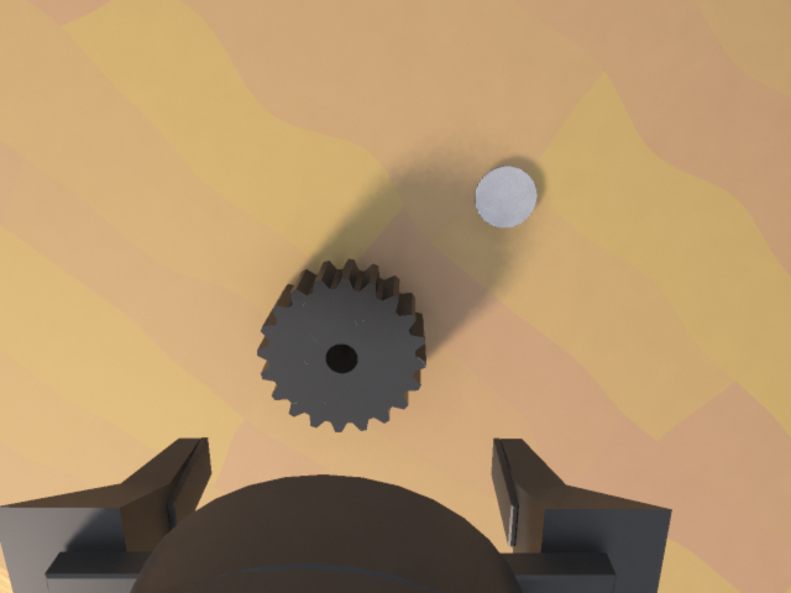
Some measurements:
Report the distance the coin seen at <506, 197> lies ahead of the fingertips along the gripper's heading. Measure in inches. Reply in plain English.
Moving straight along its axis, the tool tip reaches the level of the coin seen at <506, 197> after 3.2 inches.
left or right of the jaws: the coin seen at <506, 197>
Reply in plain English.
Relative to the gripper, the coin seen at <506, 197> is on the right.
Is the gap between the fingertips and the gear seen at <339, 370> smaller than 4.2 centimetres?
No
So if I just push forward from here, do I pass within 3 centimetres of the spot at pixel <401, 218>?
No
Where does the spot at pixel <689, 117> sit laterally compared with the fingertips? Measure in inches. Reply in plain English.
The left/right gap between the gripper fingers and the spot at pixel <689, 117> measures 4.1 inches to the right.
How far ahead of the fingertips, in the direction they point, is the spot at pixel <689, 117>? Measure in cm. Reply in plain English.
For the fingertips to be even with the spot at pixel <689, 117>, the arm must advance 8.2 centimetres.
